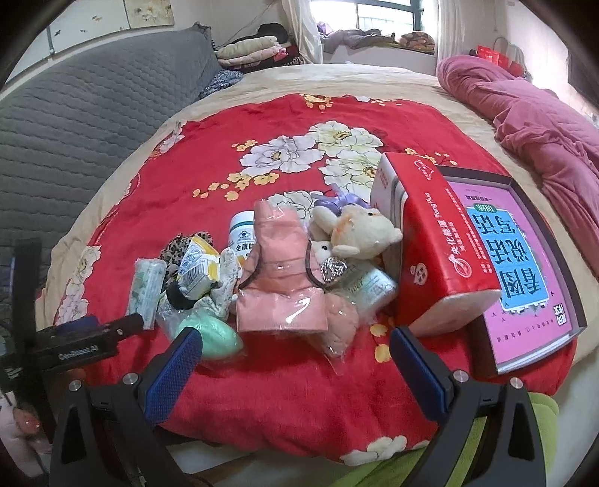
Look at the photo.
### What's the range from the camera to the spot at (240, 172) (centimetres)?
38.4 cm.

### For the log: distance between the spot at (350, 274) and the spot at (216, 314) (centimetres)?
12.5 cm.

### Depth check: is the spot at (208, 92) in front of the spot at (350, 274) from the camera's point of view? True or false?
False.

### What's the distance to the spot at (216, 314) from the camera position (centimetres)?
19.3 cm.

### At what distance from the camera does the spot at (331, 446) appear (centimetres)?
14.4 cm.

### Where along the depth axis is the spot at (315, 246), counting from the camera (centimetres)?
19.3 cm.

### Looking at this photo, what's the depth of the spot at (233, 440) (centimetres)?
16.7 cm.

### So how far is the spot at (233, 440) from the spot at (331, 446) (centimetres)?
9.6 cm.

